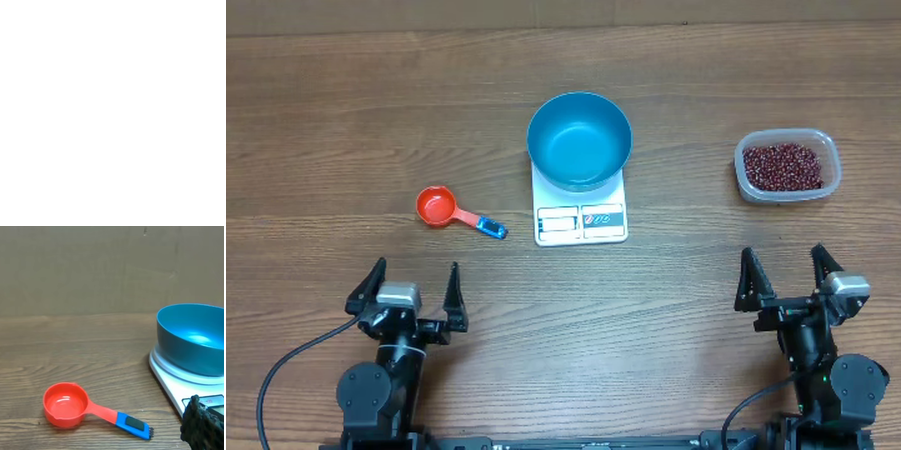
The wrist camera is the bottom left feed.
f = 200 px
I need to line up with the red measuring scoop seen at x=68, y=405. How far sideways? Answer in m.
0.032 m left
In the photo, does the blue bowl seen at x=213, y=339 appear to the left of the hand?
no
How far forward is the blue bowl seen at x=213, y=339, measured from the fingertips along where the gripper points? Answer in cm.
28.0 cm
